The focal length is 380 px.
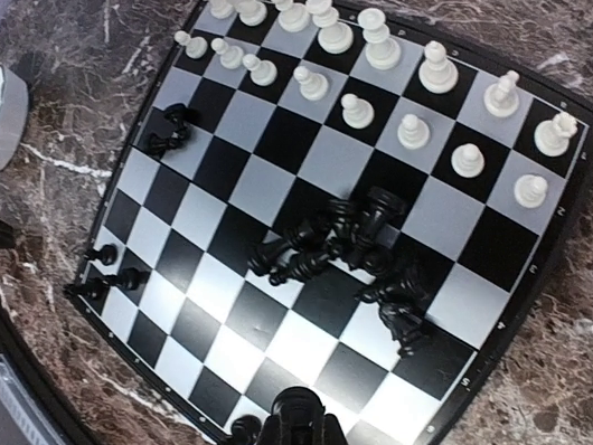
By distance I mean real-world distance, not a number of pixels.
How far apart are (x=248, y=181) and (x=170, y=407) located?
0.177 meters

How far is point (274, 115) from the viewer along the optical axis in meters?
0.215

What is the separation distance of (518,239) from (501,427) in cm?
10.6

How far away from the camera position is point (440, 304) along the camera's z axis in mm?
175

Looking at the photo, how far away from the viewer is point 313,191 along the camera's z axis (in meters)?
0.203

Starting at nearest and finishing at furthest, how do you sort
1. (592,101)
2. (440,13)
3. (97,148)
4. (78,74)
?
1. (592,101)
2. (440,13)
3. (97,148)
4. (78,74)

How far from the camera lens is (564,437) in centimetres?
15.6

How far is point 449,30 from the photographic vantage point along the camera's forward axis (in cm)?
19.6

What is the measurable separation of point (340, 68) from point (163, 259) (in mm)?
160

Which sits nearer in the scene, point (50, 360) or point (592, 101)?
point (592, 101)

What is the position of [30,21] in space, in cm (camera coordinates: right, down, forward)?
(-36.0, -27.6, 38.6)

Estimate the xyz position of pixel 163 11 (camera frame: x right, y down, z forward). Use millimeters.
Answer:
(-113, -181, 281)

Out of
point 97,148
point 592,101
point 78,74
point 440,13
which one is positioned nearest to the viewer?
point 592,101

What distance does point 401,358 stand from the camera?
171 millimetres

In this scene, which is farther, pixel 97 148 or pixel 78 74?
pixel 78 74

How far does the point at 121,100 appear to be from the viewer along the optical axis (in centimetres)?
29.0

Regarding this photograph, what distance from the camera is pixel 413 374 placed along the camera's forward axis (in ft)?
0.582

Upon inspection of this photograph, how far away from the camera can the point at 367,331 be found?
0.615ft

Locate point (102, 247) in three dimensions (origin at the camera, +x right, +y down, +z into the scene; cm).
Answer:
(-14.0, 1.7, 25.3)

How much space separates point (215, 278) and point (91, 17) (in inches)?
12.49

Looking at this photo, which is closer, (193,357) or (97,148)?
(193,357)

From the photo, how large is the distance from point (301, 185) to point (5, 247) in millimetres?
151

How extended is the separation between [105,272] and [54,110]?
0.202 m
